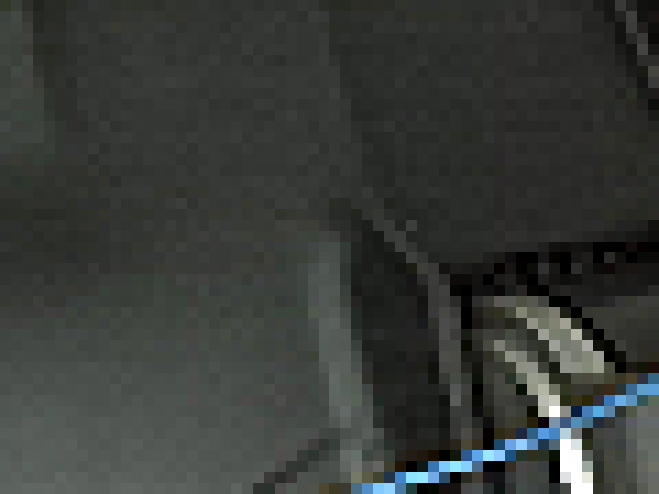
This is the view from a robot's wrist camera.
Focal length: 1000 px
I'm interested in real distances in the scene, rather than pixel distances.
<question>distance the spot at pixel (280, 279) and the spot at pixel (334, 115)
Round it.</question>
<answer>8 centimeters</answer>
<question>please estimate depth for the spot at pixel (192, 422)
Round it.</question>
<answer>42 centimeters</answer>
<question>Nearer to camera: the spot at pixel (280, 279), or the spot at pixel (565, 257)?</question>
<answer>the spot at pixel (280, 279)</answer>
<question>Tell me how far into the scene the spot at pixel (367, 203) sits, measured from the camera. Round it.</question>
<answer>45 centimeters</answer>
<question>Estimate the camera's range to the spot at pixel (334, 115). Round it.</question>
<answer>46 centimeters</answer>
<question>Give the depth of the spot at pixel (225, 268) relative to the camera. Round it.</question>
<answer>43 centimeters</answer>
